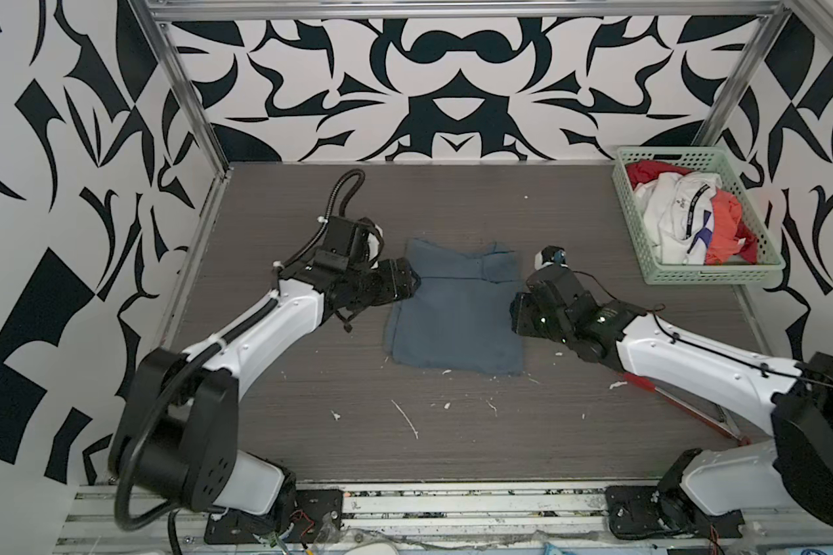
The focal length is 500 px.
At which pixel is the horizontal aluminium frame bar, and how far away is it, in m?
(162, 8), 0.946 m
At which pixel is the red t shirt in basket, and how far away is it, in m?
(732, 240), 0.999 m
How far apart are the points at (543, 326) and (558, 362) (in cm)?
20.5
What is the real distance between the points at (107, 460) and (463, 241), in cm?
74.5
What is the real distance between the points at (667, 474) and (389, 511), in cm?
41.2
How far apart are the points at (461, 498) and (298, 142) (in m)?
0.863
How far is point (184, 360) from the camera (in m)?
0.466
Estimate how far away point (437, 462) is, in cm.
80.1
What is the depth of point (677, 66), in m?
1.084
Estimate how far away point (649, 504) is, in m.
0.758
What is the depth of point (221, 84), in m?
1.116
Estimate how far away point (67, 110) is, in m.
0.769
